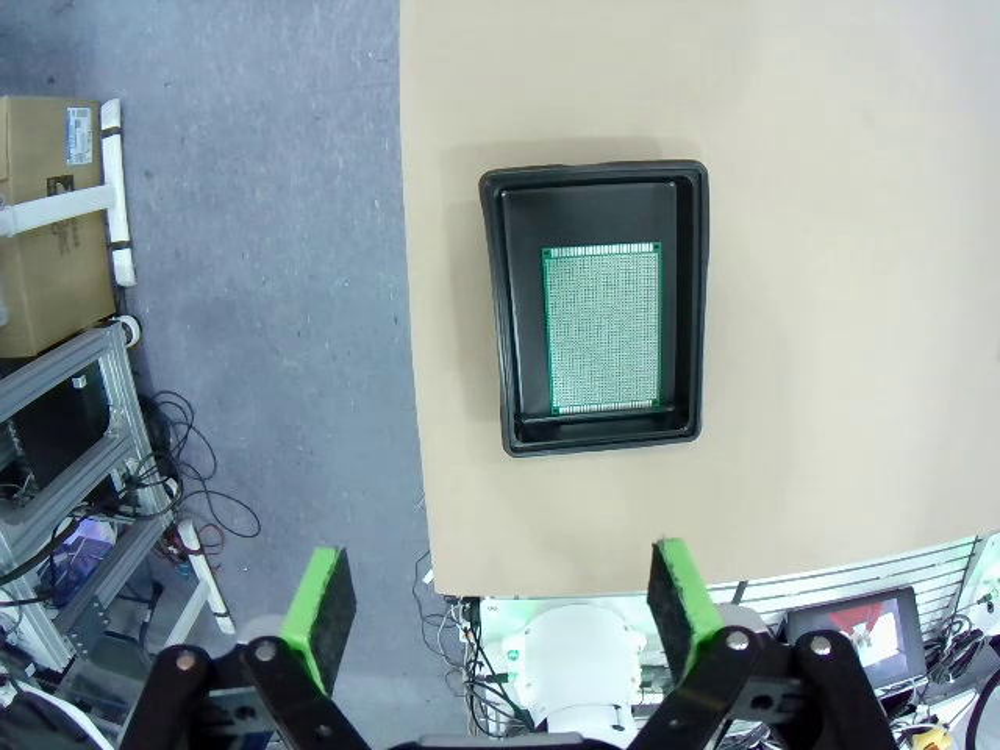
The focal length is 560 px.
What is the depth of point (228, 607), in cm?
170.8
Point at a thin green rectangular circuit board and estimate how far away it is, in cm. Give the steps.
Location: (602, 328)
Endpoints: (547, 331), (658, 325)
Apparent size = sqrt((658 - 547)**2 + (331 - 325)**2) = 111 px
Actual size ~ 7.7 cm
Distance = focal length * actual size / apparent size = 560 * 7.7 / 111 = 38.8 cm
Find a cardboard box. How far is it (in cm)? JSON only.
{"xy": [60, 278], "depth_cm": 101.6}
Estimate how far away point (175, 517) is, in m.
1.546
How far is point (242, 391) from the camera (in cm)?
136.6
